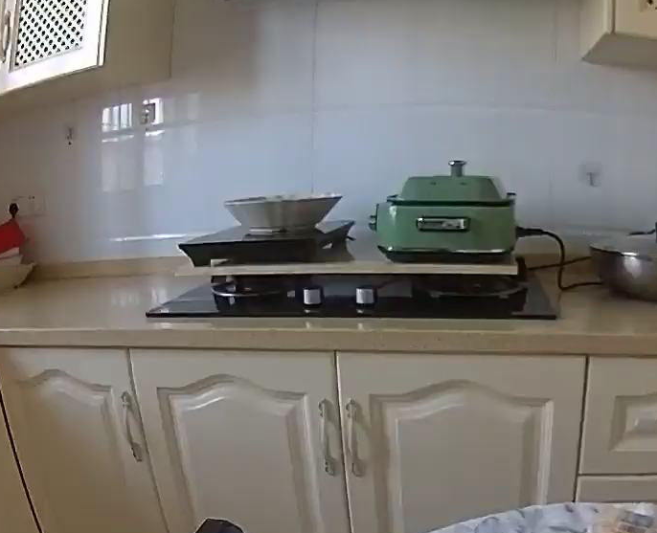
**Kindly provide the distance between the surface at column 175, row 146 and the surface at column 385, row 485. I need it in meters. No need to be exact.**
1.0

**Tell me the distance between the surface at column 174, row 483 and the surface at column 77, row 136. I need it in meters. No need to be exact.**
1.0

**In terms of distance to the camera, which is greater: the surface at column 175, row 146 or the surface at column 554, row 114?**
surface at column 175, row 146

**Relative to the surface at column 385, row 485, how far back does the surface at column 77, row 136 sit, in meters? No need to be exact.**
0.6

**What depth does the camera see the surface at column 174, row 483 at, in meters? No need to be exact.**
1.1

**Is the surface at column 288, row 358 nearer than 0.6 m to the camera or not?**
Nope.

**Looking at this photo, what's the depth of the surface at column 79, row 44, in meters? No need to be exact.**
1.2

